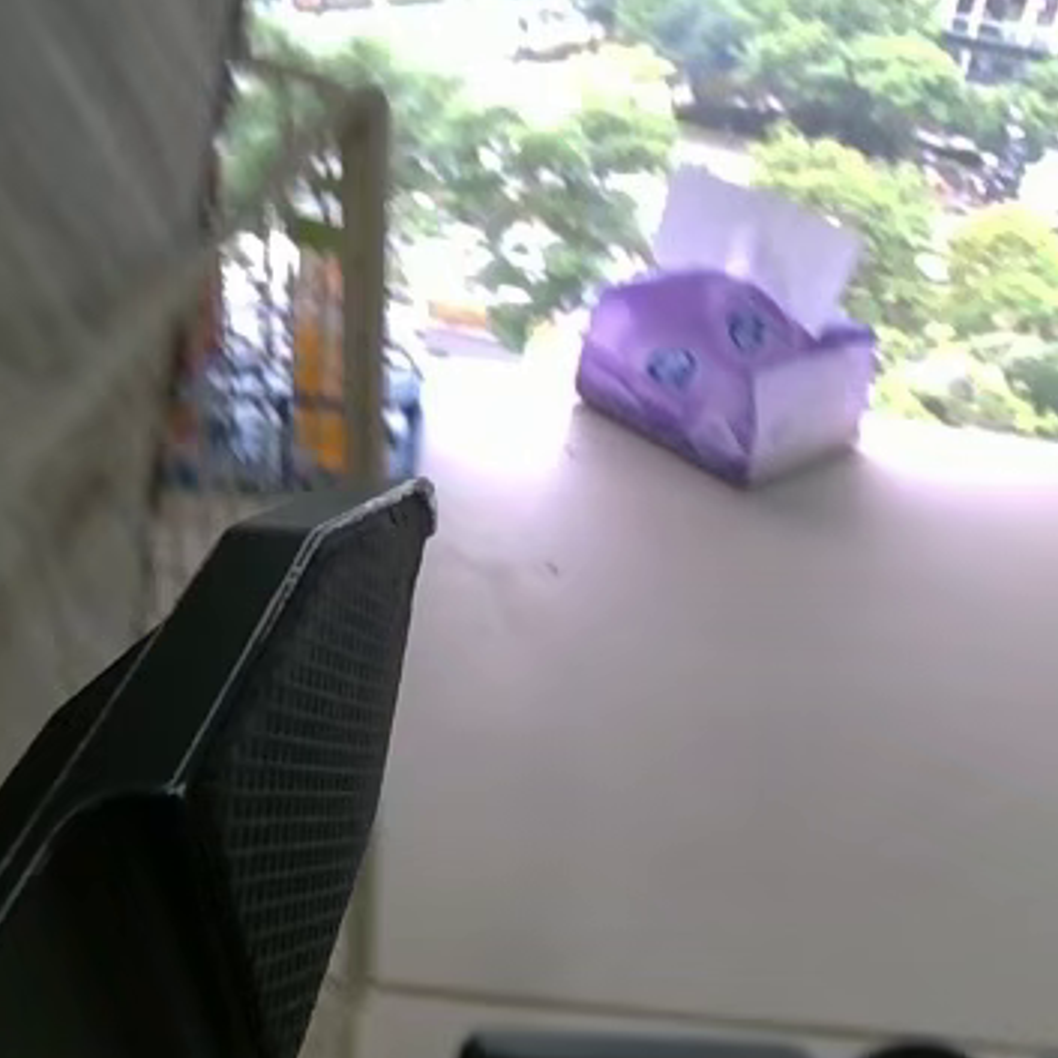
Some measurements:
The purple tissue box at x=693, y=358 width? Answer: 8.6 centimeters
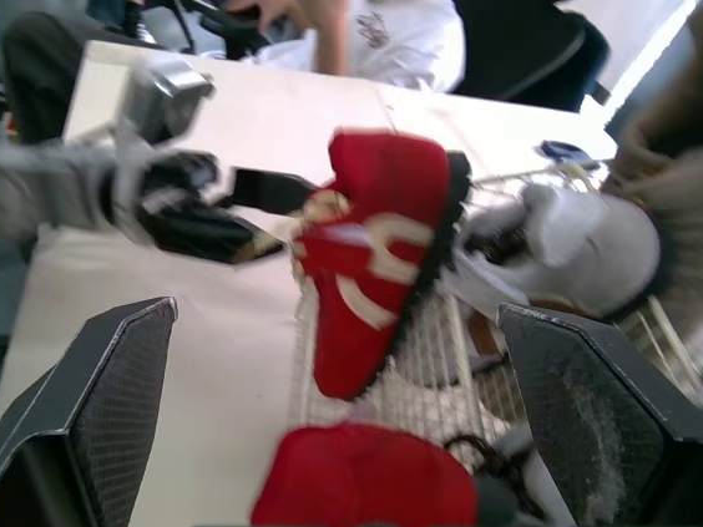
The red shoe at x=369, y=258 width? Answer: 6.7 centimeters
